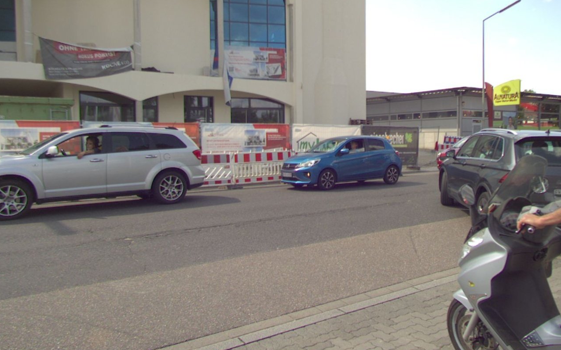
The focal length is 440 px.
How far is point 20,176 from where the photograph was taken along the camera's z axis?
8.24 meters

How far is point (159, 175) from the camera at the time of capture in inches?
384

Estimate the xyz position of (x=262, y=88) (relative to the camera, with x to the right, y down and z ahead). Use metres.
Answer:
(-0.93, -4.58, 23.91)

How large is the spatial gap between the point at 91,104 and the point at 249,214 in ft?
66.5

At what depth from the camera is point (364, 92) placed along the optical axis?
2819cm

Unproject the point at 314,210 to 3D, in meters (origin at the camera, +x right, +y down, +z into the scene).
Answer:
(0.68, 0.68, 8.72)

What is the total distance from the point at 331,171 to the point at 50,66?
44.5 ft

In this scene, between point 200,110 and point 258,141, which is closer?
point 258,141

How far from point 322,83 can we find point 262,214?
1875 centimetres

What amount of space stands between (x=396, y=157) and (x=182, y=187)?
261 inches

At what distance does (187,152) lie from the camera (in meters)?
10.0

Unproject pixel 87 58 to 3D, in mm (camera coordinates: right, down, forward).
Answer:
(-8391, -4994, 19673)

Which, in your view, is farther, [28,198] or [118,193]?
[118,193]

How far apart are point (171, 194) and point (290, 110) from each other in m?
15.9

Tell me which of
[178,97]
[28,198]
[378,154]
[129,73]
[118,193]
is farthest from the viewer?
[178,97]

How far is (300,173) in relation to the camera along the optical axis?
38.3 feet

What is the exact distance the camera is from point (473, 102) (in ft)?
108

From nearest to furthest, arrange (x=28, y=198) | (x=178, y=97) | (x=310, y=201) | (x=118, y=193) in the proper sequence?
1. (x=28, y=198)
2. (x=118, y=193)
3. (x=310, y=201)
4. (x=178, y=97)

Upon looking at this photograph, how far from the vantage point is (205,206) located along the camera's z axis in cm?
962

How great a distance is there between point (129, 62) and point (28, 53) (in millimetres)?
3861

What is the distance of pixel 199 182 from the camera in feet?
33.2

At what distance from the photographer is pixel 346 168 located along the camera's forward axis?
12.1 m

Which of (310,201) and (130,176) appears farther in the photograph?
(310,201)
